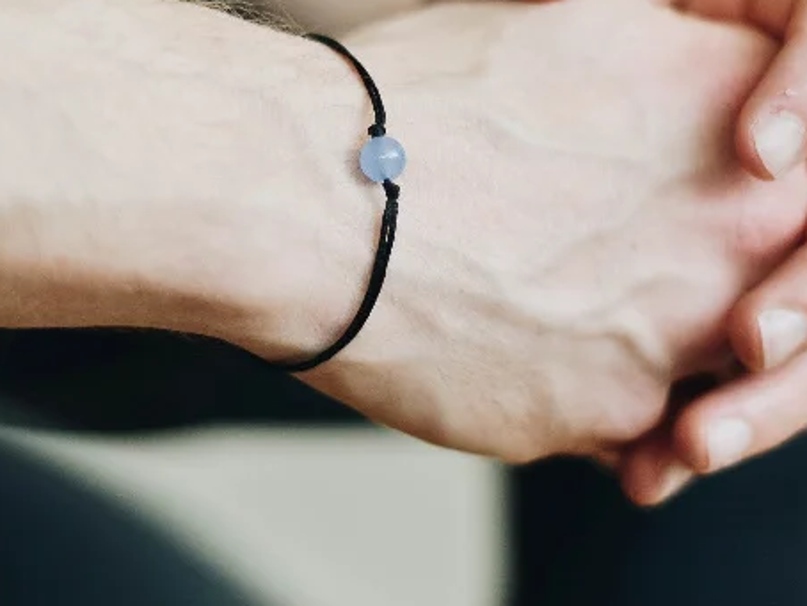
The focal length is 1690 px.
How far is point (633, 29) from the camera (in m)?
0.338
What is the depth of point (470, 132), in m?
0.317
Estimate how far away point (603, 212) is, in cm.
32.5
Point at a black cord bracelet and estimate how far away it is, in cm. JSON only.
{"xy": [381, 173], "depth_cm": 29.9}
